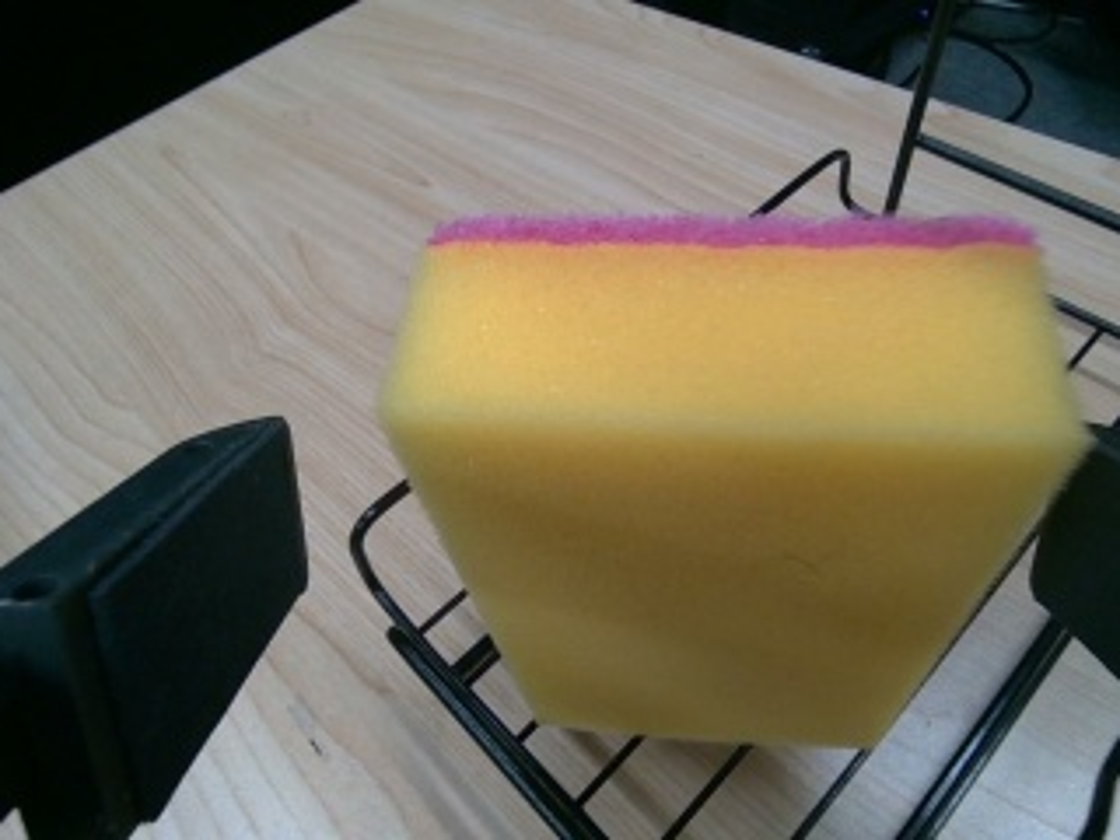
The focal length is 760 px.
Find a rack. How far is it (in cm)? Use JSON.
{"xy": [586, 768], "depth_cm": 18.9}
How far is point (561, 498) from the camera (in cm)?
8.3
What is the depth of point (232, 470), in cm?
7.7
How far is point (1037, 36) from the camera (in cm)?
154.5
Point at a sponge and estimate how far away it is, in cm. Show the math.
Location: (733, 418)
Opposite edges: (411, 481), (1058, 481)
Size in the image = 1058 − 411 = 647 px
Actual size ≈ 6.6 cm
Depth = focal length × actual size ÷ size in the image = 760 × 6.6 ÷ 647 = 7.8 cm
